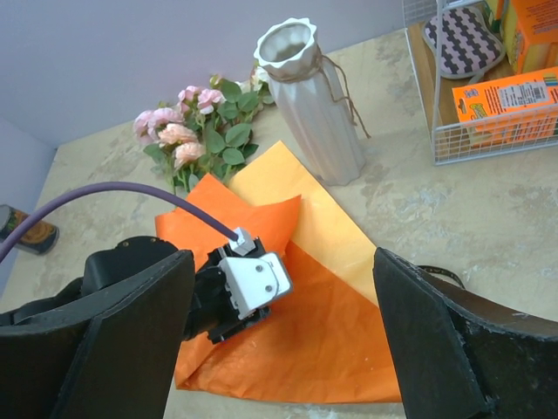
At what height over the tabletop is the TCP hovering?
About 32.3 centimeters
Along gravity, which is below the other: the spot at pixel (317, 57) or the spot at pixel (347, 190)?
The spot at pixel (347, 190)
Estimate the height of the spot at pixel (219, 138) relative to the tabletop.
About 4.1 centimeters
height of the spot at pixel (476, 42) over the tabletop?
About 3.3 centimeters
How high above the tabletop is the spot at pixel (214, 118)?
About 4.9 centimeters
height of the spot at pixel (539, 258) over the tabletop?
About 0.0 centimeters
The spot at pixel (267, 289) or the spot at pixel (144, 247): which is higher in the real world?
The spot at pixel (144, 247)
